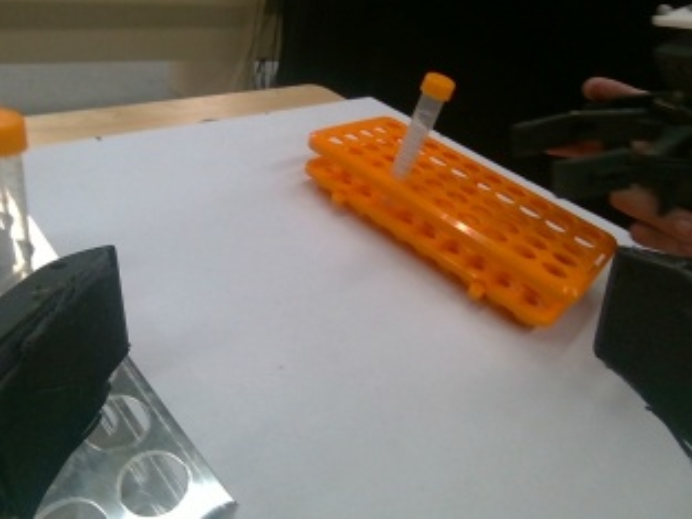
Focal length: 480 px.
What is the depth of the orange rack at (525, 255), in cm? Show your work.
Real size ≈ 23.8 cm
Opposite edges: (309, 141), (587, 289)
Size in pixels = √((587 - 309)² + (289 - 141)²) = 315 px
Distance from the camera = focal length · real size / size in pixels = 480 · 23.8 / 315 = 36.3 cm
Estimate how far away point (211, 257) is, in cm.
33.2
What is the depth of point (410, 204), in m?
0.364
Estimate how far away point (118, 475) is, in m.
0.134
